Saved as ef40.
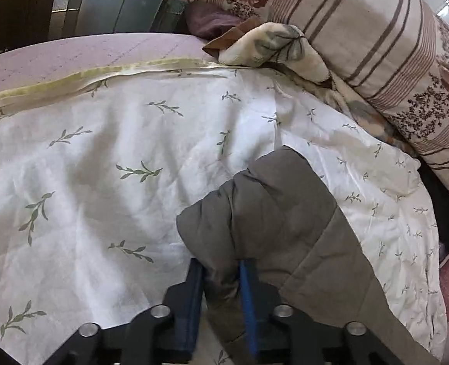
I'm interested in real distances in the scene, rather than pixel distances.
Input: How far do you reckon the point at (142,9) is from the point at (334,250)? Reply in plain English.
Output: Roughly 658 mm.
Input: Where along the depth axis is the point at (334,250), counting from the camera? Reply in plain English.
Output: About 124 mm.
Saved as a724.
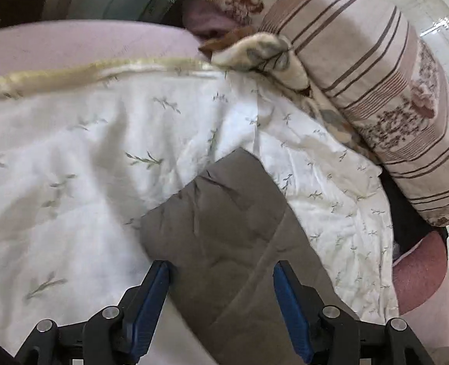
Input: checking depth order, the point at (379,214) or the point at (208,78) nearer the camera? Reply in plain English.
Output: It's the point at (208,78).
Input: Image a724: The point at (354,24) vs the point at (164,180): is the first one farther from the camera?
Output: Yes
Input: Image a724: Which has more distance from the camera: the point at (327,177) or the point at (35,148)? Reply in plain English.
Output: The farther one is the point at (327,177).
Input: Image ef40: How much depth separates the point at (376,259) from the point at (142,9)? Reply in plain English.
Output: 288 mm more distance.
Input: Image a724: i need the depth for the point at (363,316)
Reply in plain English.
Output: Somewhere near 234 mm.
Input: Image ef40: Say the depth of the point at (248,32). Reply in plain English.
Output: 229 mm.
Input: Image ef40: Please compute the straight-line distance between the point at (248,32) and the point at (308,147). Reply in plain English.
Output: About 149 mm.
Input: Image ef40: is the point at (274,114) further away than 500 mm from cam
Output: No
